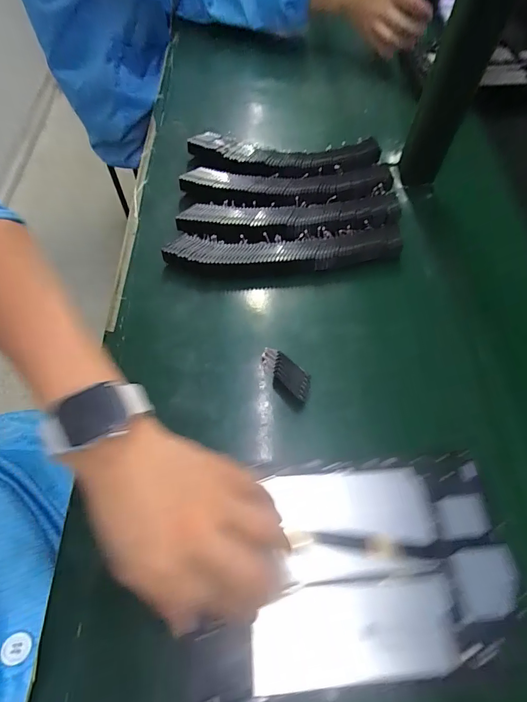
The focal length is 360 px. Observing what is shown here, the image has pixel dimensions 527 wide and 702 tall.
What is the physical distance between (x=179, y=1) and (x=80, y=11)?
0.634 feet

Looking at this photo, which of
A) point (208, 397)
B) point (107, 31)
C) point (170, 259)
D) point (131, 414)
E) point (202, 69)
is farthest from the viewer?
point (107, 31)

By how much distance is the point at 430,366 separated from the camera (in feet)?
1.25

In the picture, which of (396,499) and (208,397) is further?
(208,397)

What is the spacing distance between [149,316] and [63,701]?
0.32 meters

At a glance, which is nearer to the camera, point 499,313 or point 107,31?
point 499,313

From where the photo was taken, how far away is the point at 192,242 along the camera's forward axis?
1.341 ft

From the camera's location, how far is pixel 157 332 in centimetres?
38.2

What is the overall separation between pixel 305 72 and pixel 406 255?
1.257 ft

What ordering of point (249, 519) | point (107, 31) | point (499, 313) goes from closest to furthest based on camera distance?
point (249, 519) < point (499, 313) < point (107, 31)

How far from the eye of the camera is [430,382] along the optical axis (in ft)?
1.25

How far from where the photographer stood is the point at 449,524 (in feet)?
0.90

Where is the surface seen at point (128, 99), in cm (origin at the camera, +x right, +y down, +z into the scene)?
(-31.3, -58.4, 87.2)

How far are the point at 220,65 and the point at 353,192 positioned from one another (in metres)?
0.41

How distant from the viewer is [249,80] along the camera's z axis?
619 millimetres

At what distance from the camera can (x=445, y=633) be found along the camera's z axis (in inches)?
9.55

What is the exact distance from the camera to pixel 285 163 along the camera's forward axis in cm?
47.5

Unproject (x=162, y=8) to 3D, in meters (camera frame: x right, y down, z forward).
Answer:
(-0.196, -0.664, 0.732)

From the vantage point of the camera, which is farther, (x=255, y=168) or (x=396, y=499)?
(x=255, y=168)

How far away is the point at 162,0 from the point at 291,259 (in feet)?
2.21

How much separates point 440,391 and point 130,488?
316 millimetres

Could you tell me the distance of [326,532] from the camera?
0.892 ft

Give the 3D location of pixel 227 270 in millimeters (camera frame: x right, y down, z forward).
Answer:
(-38, -87, 401)
